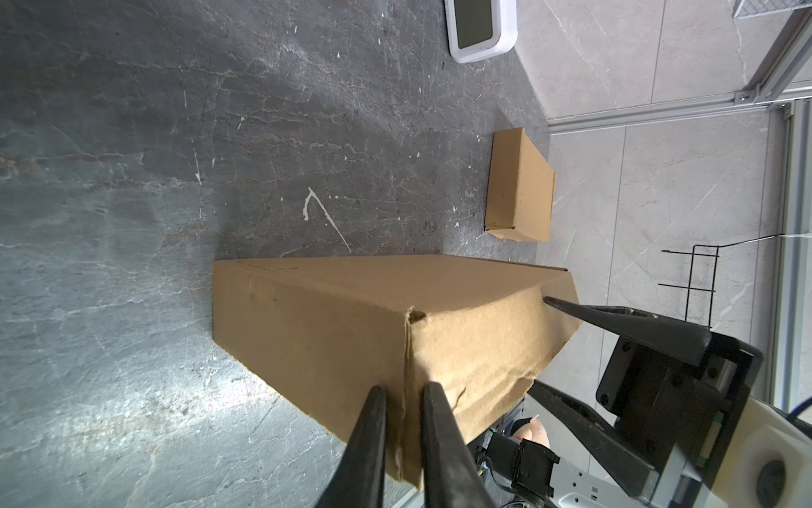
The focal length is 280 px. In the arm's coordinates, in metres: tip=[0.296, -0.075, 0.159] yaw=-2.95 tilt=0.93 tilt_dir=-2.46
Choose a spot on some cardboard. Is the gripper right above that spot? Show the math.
Cardboard: pixel (334, 327)
Spot straight below the gripper: (228, 309)
Gap right in the image ≈ -0.007 m (measured parallel to the ground, though from here the point appears right of the landing spot)
Gap up in the image ≈ 0.021 m (measured parallel to the ground, though from here the point appears below the landing spot)
Image right, in the arm's axes = (cos(yaw), sin(yaw)) = (cos(-2.95), sin(-2.95)) = (-0.982, -0.190)
Image up, in the arm's axes = (-sin(yaw), cos(yaw)) = (0.190, -0.982)
Move = gap right * image right + gap up * image up = -0.007 * (-0.982, -0.190) + 0.021 * (0.190, -0.982) = (0.011, -0.019) m
New position = tip + move = (0.296, -0.075) + (0.011, -0.019) = (0.307, -0.094) m
Distance to move = sqrt(0.011^2 + (-0.019)^2) = 0.022 m
Lined up (within 0.02 m)? 0.022 >= 0.02, so no
